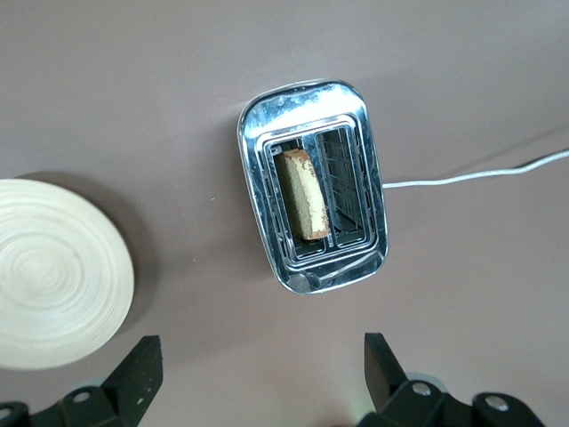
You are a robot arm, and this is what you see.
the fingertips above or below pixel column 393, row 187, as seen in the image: below
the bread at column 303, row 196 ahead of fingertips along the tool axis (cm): 21
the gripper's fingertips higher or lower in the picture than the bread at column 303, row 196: lower
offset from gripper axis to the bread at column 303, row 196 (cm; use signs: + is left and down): -3, -6
